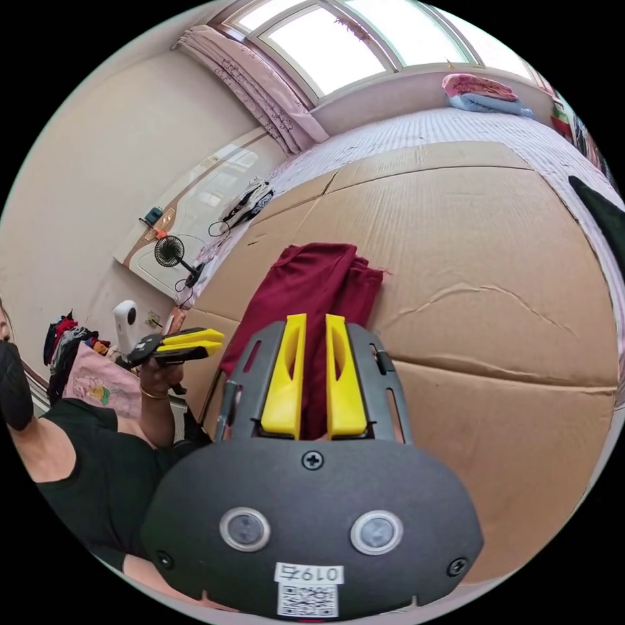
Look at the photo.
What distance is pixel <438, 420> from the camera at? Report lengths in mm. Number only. 181
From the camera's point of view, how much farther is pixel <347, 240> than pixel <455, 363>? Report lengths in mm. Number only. 274
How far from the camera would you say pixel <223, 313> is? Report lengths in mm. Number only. 689
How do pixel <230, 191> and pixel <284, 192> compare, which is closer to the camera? pixel <284, 192>
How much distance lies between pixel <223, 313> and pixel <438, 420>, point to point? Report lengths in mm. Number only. 746
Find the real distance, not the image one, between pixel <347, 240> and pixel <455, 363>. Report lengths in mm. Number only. 397
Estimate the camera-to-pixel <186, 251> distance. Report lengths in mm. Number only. 1605
